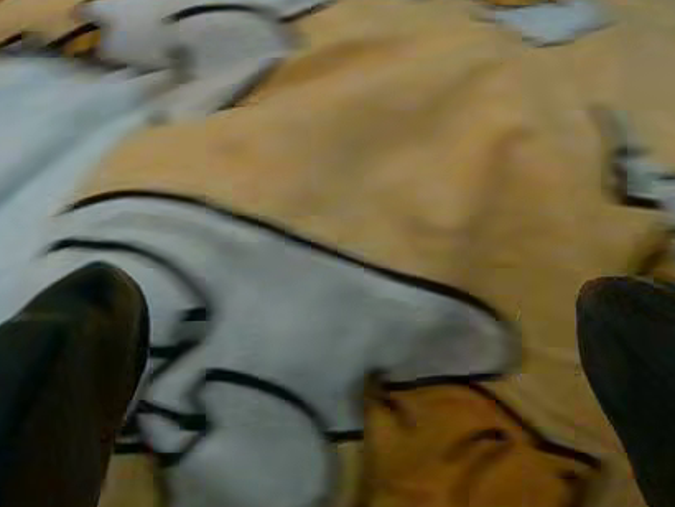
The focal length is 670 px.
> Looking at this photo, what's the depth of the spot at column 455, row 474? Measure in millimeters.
367 millimeters.
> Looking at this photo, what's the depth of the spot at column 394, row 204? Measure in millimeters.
338 millimeters.
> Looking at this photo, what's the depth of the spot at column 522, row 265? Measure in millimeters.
350 millimeters.
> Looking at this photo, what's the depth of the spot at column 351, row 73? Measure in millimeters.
366 millimeters.
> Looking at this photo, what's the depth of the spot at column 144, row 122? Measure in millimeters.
379 millimeters.
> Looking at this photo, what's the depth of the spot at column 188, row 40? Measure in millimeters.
440 millimeters.
